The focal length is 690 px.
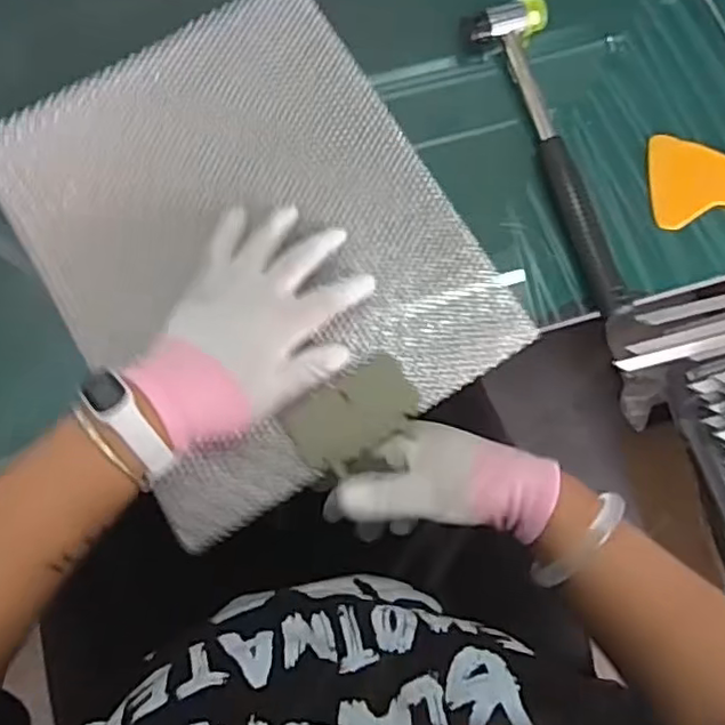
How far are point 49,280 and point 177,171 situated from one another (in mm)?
119

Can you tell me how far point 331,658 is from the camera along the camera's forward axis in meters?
0.33

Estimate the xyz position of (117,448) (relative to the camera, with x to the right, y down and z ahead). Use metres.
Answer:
(-0.139, 0.048, 0.388)

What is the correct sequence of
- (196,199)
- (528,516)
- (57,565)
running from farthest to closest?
(196,199) → (528,516) → (57,565)

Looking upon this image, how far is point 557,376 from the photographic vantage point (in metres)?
1.17

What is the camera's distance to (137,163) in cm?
48.8

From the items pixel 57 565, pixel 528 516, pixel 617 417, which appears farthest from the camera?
pixel 617 417

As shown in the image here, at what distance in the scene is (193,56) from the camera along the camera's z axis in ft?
1.63

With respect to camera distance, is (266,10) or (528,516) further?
(266,10)

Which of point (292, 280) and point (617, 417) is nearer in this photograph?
point (292, 280)

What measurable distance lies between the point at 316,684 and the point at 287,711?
18 millimetres

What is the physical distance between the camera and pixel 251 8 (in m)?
0.50

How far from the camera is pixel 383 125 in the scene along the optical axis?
499 mm

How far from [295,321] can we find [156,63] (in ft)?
0.75

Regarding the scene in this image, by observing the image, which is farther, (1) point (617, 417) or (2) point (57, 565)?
(1) point (617, 417)

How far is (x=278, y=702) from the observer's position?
1.019 ft

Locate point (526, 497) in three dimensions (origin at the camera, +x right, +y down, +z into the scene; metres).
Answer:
(0.101, 0.082, 0.437)

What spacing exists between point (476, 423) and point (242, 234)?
0.33 metres

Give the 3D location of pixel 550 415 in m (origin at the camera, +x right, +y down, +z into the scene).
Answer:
(0.313, 0.086, 1.175)

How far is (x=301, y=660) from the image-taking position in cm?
32.8

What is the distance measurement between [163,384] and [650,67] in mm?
715

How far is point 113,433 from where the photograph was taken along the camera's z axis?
1.265 feet

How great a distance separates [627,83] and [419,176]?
1.654ft
